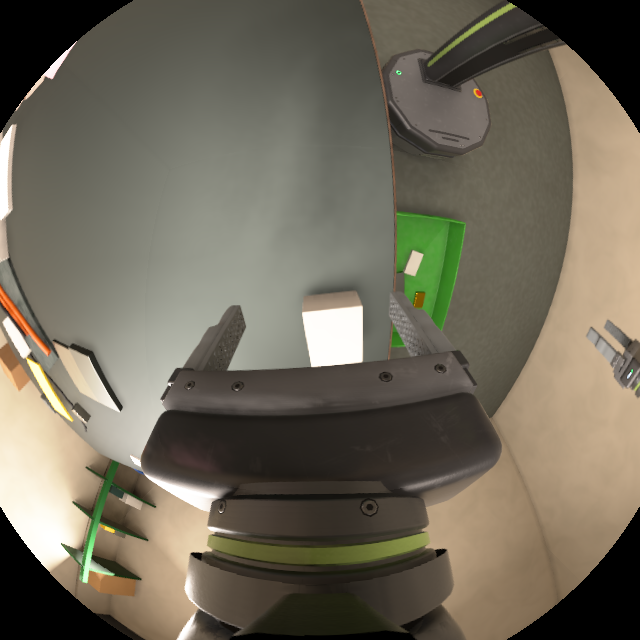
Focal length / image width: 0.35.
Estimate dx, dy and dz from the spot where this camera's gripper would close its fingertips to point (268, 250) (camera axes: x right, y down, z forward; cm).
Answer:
(-6.8, -8.8, 12.9)

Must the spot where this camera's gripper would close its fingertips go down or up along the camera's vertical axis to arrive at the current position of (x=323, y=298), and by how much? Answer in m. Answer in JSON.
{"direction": "up", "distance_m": 0.023}

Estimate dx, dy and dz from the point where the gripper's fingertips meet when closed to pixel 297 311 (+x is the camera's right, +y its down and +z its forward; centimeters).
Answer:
(-3.2, -0.5, 18.2)

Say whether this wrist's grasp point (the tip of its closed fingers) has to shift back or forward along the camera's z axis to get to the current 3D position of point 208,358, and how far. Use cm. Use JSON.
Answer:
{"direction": "back", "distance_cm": 5.7}

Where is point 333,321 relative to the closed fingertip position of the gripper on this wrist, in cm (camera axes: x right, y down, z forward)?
(2.1, 1.0, 13.4)

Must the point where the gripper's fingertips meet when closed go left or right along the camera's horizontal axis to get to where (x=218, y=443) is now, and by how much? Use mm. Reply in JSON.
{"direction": "left", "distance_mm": 25}

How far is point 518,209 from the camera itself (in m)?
0.886

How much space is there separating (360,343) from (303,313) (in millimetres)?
96

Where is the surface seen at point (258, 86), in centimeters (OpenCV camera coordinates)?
(-7.9, -29.9, 16.5)

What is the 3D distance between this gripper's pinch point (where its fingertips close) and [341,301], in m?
0.144

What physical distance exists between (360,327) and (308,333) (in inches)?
2.84

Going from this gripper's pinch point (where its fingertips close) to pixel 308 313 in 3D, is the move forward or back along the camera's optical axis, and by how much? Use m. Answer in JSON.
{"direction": "forward", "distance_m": 0.126}

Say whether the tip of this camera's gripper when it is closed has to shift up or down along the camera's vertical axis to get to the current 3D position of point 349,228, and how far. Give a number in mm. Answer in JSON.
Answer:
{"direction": "up", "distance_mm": 115}

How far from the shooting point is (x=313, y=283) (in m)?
0.321

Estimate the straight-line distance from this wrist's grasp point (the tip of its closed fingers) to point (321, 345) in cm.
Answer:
16.1

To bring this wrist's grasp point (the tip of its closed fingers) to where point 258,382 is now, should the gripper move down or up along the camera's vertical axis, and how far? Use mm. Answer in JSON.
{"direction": "down", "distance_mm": 29}

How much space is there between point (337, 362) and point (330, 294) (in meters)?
0.104

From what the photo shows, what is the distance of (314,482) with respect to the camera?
38 mm

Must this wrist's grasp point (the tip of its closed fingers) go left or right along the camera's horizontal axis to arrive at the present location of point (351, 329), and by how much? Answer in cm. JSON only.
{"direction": "right", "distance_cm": 4.7}

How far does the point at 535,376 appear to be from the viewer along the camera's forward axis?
1.485 metres
